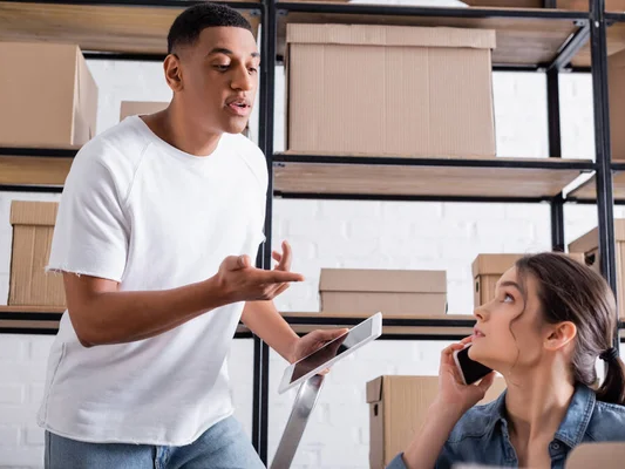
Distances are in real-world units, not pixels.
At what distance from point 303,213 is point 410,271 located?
30.6 inches

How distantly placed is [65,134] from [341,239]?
44.2 inches

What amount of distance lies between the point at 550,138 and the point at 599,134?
0.44 meters

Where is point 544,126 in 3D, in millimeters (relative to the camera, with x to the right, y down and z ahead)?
(850, -397, 3281)

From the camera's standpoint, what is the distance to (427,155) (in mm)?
2396

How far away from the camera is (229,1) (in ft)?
7.95

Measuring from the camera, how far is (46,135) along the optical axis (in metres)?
2.36

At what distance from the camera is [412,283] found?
2437mm

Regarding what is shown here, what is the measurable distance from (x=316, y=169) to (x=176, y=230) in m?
0.93

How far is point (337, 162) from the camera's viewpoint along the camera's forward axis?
2.37m

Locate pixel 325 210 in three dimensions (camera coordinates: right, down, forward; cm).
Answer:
(5, -8, 315)

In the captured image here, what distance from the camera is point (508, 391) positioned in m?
1.72

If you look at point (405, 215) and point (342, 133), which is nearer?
point (342, 133)

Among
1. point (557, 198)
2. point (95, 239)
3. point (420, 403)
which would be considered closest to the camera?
point (95, 239)

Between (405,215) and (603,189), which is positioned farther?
(405,215)

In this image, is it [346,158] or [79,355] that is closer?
[79,355]

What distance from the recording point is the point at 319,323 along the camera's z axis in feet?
7.55

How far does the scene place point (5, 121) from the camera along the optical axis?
93.1 inches

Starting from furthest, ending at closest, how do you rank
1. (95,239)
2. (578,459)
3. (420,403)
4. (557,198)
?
(557,198), (420,403), (95,239), (578,459)

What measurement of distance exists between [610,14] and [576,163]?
17.6 inches

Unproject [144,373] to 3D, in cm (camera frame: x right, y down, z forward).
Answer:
(-29, 24, 158)

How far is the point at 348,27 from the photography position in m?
2.44

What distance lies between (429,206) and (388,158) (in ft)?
2.71
